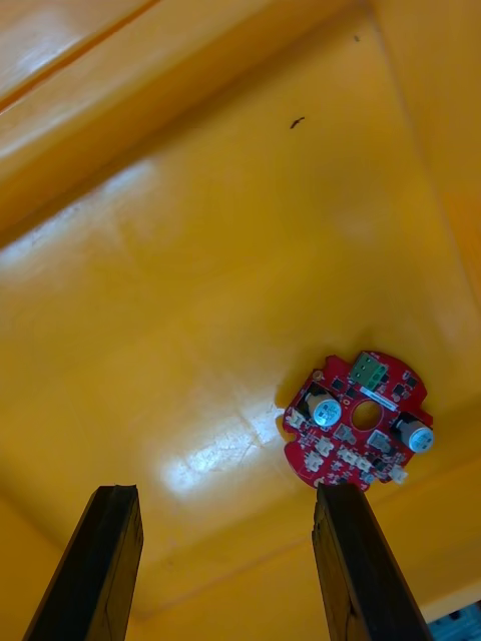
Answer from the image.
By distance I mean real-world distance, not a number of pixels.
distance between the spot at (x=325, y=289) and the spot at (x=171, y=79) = 5.0 inches
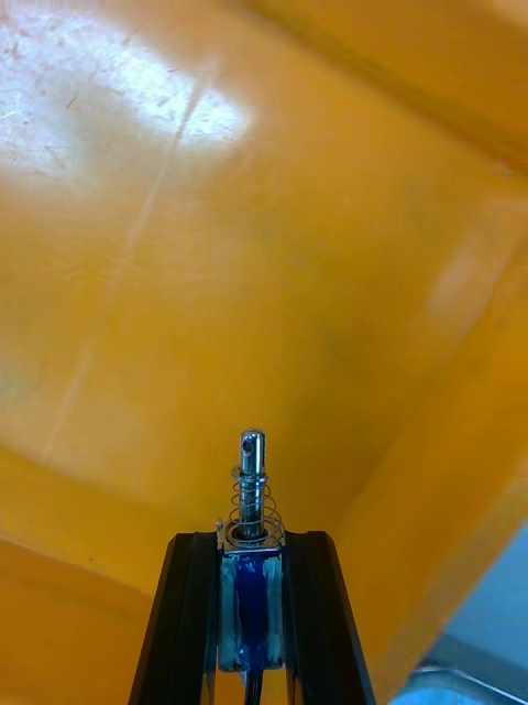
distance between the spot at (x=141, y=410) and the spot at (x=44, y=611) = 4.2 inches
